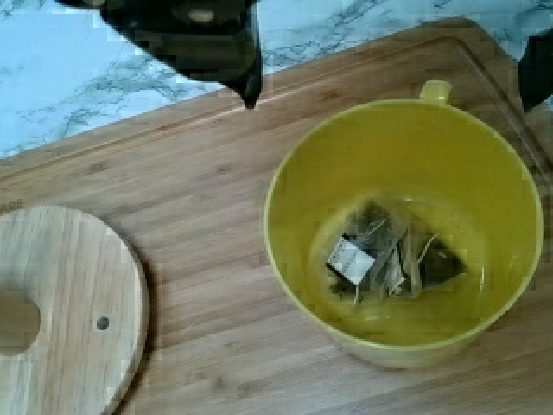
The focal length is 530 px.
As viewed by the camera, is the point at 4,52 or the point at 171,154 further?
the point at 4,52

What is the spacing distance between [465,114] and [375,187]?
3.07 inches

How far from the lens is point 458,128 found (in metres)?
0.227

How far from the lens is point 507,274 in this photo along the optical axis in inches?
9.32

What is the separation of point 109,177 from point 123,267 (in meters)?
0.082

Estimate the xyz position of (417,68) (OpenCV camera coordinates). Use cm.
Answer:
(9.0, -8.9, 33.8)

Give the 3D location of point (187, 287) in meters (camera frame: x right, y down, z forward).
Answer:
(-0.050, 0.046, 0.305)

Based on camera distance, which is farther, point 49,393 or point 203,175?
point 203,175

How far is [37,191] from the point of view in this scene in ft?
1.171

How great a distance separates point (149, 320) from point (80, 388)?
4.9 cm

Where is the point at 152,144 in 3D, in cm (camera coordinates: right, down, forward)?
(-8.2, -4.2, 35.4)

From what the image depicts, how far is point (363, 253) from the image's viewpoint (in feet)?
0.848

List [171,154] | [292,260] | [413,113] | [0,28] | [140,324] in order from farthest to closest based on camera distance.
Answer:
[0,28]
[171,154]
[140,324]
[292,260]
[413,113]

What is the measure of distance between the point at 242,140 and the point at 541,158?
0.176 m

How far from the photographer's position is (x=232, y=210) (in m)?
0.320

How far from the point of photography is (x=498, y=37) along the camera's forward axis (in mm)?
350

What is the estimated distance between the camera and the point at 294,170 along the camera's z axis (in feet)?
0.781

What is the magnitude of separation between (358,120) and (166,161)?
153mm

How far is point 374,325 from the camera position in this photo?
0.877 feet

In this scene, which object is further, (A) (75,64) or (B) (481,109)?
(A) (75,64)

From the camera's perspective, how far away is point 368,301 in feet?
0.894

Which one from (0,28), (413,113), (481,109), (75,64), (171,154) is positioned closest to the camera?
(413,113)

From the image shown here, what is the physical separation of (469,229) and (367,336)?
2.99 inches
